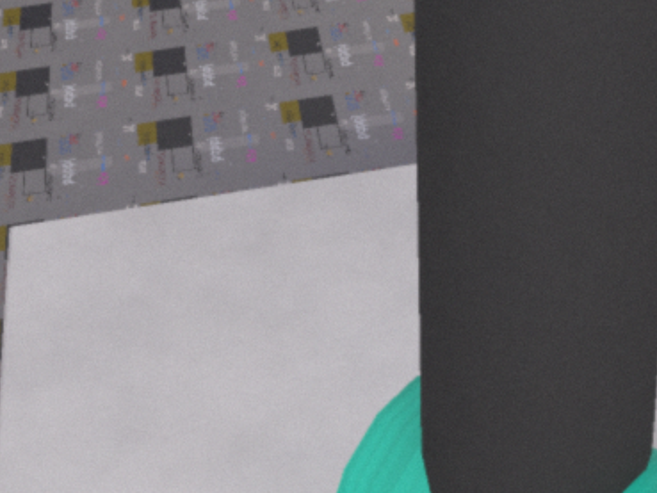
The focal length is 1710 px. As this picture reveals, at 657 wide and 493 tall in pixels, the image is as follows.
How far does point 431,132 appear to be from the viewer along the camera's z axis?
0.41m

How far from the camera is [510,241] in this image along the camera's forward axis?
0.41 meters

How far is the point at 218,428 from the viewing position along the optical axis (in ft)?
2.33

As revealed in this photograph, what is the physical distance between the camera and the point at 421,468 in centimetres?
48.0
